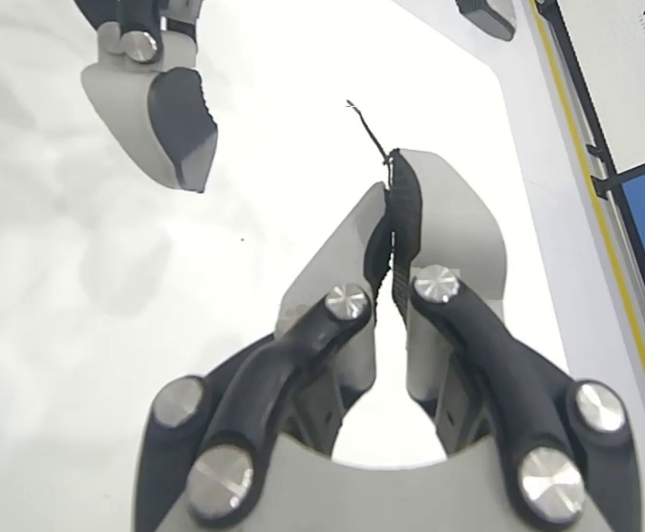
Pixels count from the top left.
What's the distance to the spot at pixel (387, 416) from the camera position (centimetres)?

33 centimetres

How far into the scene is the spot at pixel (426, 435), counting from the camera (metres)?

0.35 metres

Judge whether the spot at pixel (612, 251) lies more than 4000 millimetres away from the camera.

No

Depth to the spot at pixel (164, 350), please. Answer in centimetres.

26 centimetres

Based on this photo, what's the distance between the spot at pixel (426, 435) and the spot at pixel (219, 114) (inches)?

11 inches

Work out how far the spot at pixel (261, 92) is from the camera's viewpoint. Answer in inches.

13 inches

